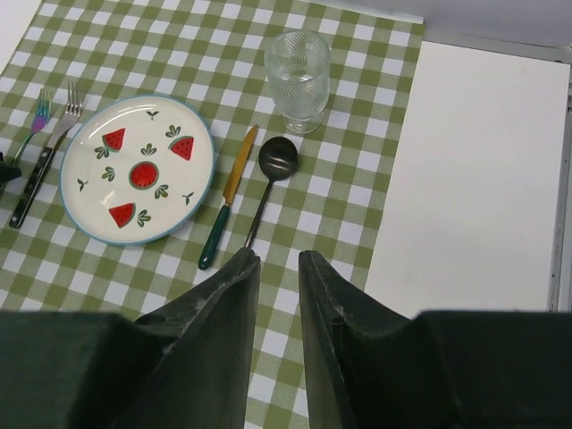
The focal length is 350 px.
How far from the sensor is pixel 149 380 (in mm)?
38

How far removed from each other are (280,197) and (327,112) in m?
0.131

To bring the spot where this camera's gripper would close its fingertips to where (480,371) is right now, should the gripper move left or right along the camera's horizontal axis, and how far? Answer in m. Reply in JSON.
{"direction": "right", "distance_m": 0.019}

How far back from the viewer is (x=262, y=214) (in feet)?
1.409

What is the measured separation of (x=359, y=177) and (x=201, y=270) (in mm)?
222

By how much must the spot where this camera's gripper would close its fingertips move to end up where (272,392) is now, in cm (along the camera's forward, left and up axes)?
(22.3, 1.0, -17.5)

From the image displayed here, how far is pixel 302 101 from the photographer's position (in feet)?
1.222

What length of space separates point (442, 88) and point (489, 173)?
0.416 ft

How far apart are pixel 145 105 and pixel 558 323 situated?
1.699ft

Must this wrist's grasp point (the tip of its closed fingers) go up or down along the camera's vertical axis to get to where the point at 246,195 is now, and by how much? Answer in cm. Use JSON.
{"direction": "up", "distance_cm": 3.9}

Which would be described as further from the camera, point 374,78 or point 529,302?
point 374,78

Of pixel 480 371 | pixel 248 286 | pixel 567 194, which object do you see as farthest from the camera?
pixel 567 194

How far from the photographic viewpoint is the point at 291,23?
0.506 metres

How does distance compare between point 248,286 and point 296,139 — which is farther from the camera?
point 296,139

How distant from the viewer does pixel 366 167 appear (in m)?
0.434

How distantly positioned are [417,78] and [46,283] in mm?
544

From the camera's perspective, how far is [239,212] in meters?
0.433

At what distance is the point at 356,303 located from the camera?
85 millimetres

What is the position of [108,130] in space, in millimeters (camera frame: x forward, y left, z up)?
(475, 239, 111)

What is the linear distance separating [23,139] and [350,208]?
0.466 meters

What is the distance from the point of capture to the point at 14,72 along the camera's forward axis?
530 millimetres

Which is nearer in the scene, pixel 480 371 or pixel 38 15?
pixel 480 371

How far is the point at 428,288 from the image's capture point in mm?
388

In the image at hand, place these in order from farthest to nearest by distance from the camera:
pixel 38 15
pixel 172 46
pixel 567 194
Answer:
pixel 38 15 → pixel 172 46 → pixel 567 194

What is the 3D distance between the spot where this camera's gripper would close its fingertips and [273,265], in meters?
0.265

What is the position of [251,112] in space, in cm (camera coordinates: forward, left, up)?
(47.1, 4.3, 13.3)

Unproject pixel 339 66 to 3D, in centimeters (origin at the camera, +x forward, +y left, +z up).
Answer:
(47.8, -7.6, 19.8)
